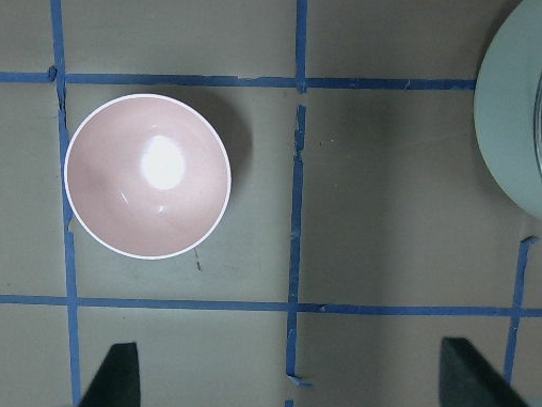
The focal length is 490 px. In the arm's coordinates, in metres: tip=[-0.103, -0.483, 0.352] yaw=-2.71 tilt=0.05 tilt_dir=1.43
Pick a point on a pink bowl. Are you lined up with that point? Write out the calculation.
Pink bowl: pixel (148, 167)
Going straight down, the gripper lands at: (269, 180)
Error right in the image ≈ -0.125 m
Error up in the image ≈ 0.016 m
Image right, in the arm's axes = (cos(yaw), sin(yaw)) = (cos(-2.71), sin(-2.71)) = (-0.908, -0.418)
Image up, in the arm's axes = (-sin(yaw), cos(yaw)) = (0.418, -0.908)
Move = error right × image right + error up × image up = -0.125 × (-0.908, -0.418) + 0.016 × (0.418, -0.908) = (0.120, 0.038) m
New position = tip + move = (-0.103, -0.483) + (0.120, 0.038) = (0.017, -0.445) m
Distance to move = √(0.120² + 0.038²) = 0.126 m
Lined up (within 0.02 m)? 0.126 ≥ 0.02, so no
